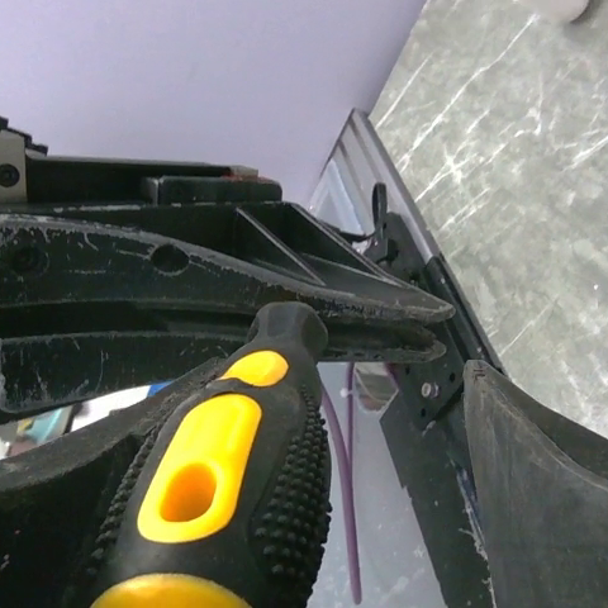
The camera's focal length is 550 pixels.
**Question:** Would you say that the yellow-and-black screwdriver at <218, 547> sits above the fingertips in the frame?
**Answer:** no

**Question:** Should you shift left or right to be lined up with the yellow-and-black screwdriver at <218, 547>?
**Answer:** left

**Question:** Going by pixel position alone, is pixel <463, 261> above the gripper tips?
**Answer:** yes

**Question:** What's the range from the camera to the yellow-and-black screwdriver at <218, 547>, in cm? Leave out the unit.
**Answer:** 6.0

